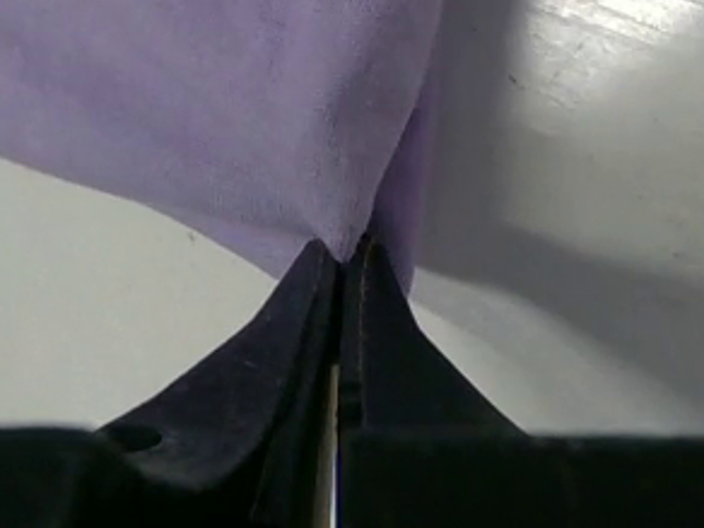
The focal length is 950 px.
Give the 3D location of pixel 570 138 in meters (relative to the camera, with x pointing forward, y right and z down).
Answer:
(0.137, 0.032, -0.018)

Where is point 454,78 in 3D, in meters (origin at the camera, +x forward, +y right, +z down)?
(0.144, 0.016, -0.029)

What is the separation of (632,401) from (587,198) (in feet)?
0.112

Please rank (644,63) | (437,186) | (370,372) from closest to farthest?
(370,372) < (644,63) < (437,186)

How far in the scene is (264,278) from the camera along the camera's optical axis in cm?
19.1

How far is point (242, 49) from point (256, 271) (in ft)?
0.170

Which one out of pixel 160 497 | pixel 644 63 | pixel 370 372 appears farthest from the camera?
pixel 644 63

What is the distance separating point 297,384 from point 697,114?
68mm

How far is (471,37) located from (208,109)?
0.164 ft

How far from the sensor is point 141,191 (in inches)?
7.23

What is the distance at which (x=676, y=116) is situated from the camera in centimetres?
12.6

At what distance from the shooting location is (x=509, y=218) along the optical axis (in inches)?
5.89

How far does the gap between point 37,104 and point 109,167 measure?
22mm

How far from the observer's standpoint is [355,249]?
0.139 meters

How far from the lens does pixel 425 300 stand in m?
0.168

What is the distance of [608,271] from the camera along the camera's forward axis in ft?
0.469

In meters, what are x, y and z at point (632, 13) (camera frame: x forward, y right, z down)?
(0.123, 0.038, -0.033)

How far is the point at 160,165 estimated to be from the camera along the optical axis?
17.6cm

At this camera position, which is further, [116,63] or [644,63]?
[116,63]

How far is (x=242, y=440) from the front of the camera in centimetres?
7.6

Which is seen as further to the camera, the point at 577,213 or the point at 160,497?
the point at 577,213

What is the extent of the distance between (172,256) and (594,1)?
11.3cm
